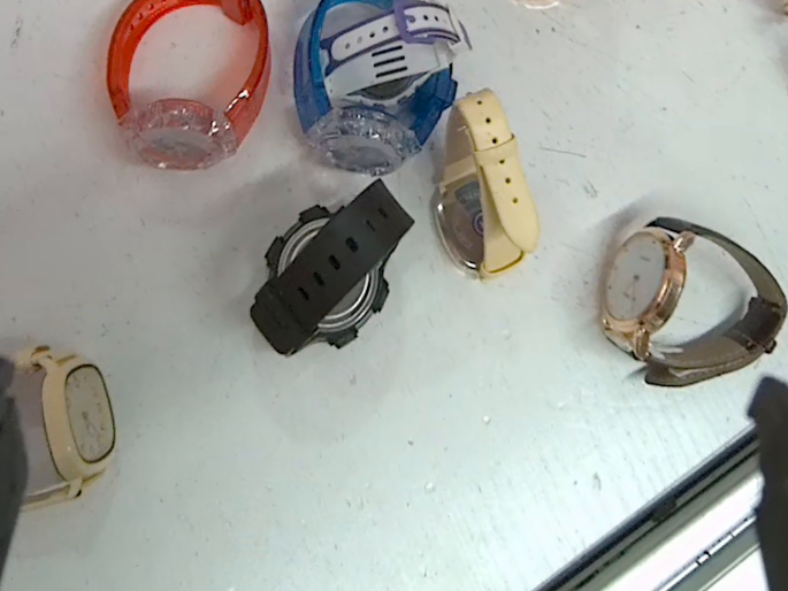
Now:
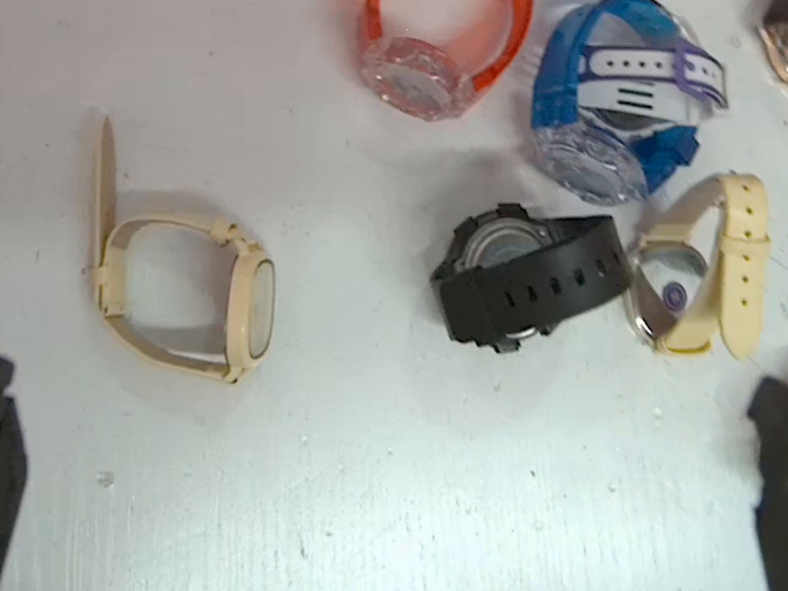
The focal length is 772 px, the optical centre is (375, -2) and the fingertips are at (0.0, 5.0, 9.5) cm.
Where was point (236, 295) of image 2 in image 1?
[52, 413]
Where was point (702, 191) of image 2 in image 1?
[456, 122]
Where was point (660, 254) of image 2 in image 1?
[458, 192]
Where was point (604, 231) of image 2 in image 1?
[371, 194]
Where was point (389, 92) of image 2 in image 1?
[162, 158]
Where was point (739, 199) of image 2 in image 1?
[476, 114]
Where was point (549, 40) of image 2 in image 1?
[296, 48]
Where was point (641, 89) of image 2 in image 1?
[391, 56]
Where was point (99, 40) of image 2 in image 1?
out of view
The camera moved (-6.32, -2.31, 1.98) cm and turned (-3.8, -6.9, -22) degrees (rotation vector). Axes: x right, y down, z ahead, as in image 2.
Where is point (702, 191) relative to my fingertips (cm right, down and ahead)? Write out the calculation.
Match in image 1: (456, 122)
Lens distortion: small
Without the rotation = (456, 122) rotated by (3.8, 6.9, 22) degrees = (505, 112)
Shift in x = 505 - 702 = -197 px
Pixels from centre = 505 - 375 = 130 px
Depth = (focal length · move right - pixels from centre · move ahead) / shift = (772 · (-6.32) - 130 · 1.98) / (-197) = (-4879.04 - 257.4) / (-197) = -5136.44 / (-197) = 26.1 cm
Right of the camera ≈ 11.0 cm
Down from the camera ≈ 6.1 cm
From the fingertips = (right, down, depth) - fingertips = (11.0, 6.1, 26.1) - (0.0, 5.0, 9.5) = (11.0, 1.1, 16.6) cm
Is that point where the fingertips would close? no
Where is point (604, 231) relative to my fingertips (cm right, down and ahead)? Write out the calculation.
Match in image 1: (371, 194)
Lens distortion: small
Without the rotation = (371, 194) rotated by (3.8, 6.9, 22) degrees = (399, 144)
Shift in x = 399 - 604 = -205 px
Pixels from centre = 399 - 375 = 24 px
Depth = (focal length · move right - pixels from centre · move ahead) / shift = (772 · (-6.32) - 24 · 1.98) / (-205) = (-4879.04 - 47.52) / (-205) = -4926.56 / (-205) = 24.0 cm
Right of the camera ≈ 7.1 cm
Down from the camera ≈ 6.8 cm
From the fingertips = (right, down, depth) - fingertips = (7.1, 6.8, 24.0) - (0.0, 5.0, 9.5) = (7.1, 1.8, 14.5) cm
Is that point where the fingertips would close? no
